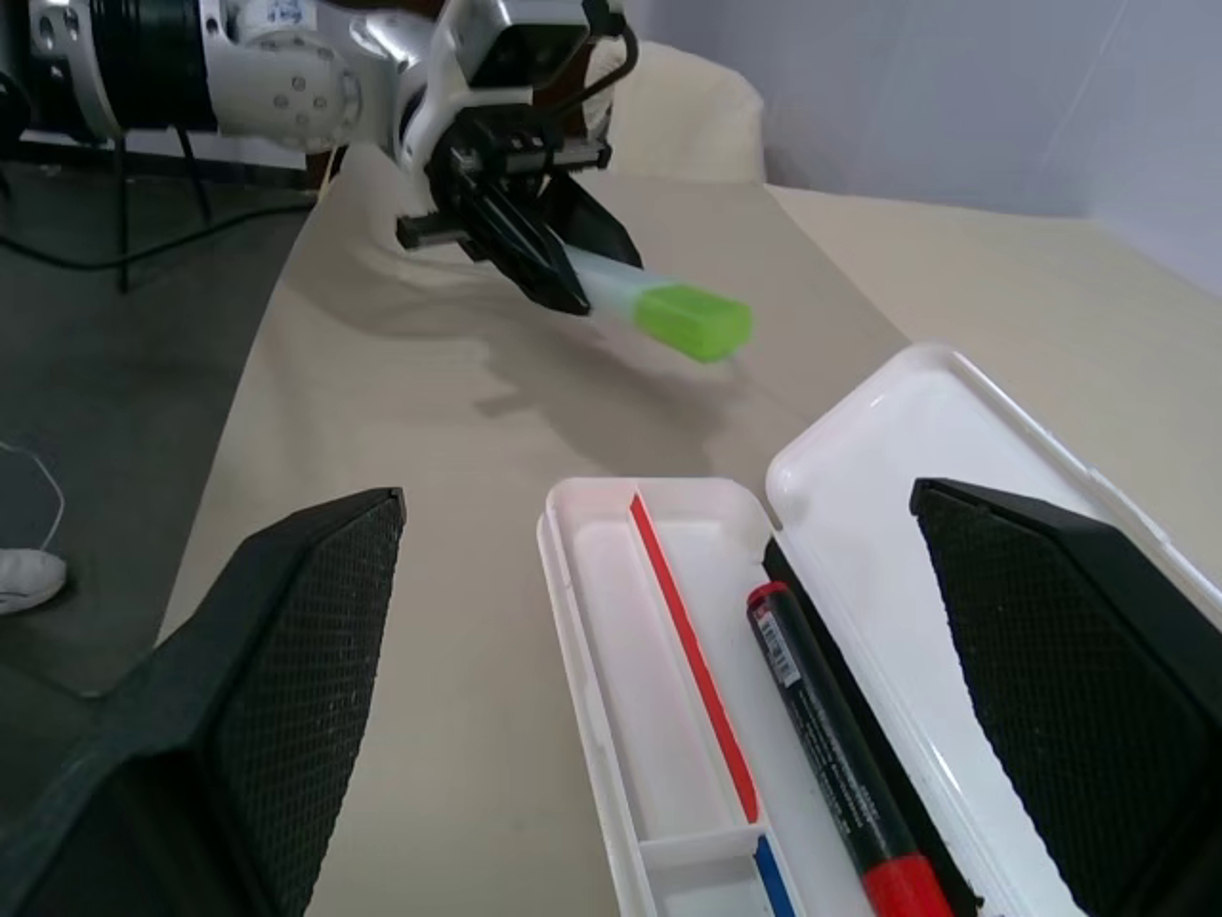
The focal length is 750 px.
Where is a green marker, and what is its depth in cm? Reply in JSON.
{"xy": [707, 325], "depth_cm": 25.7}
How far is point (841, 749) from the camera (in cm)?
21.5
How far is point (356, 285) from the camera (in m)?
0.416
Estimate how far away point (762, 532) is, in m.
0.298
